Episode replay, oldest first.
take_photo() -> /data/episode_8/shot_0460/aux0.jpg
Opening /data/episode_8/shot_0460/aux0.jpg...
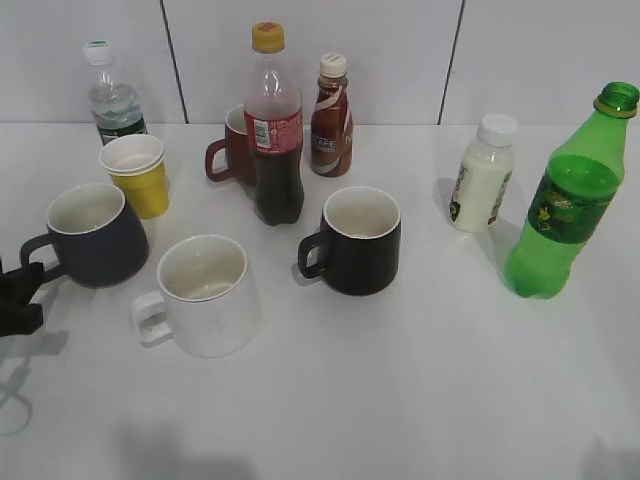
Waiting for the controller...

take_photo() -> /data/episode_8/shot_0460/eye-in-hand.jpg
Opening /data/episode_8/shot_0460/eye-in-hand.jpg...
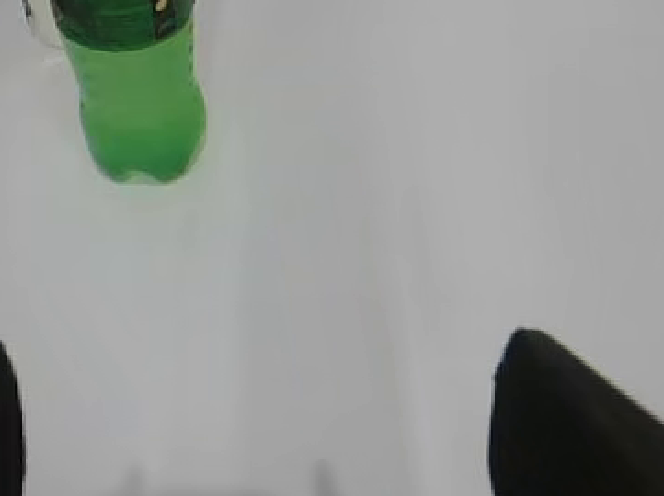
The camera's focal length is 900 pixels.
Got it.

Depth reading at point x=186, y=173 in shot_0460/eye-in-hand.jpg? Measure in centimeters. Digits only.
41.5
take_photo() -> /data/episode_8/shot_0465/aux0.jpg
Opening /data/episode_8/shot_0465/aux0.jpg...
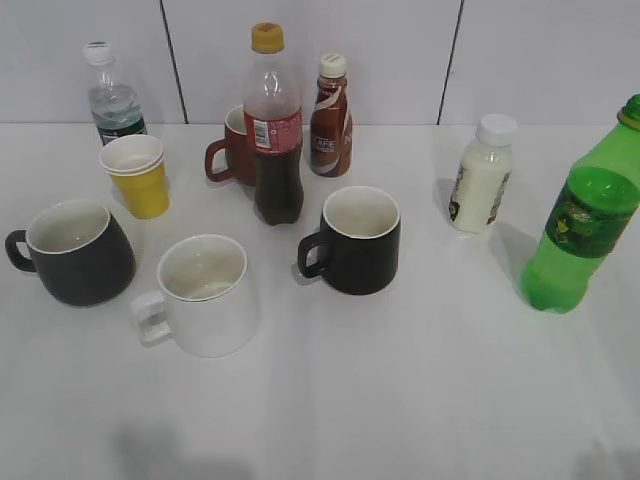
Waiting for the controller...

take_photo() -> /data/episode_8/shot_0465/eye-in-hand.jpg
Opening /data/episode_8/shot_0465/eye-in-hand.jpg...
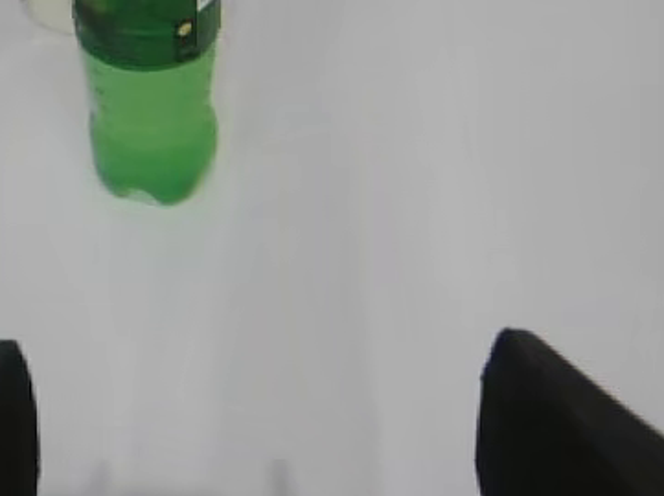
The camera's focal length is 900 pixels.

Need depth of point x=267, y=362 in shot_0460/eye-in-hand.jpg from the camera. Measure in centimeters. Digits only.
36.0
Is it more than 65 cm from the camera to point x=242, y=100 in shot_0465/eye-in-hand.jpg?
no
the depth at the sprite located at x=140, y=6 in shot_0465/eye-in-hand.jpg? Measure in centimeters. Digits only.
31.6
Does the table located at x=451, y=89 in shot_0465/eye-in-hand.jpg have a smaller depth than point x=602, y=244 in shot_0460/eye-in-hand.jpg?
no
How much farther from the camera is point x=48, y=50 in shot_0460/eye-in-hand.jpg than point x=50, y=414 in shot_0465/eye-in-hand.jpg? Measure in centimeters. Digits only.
11.8
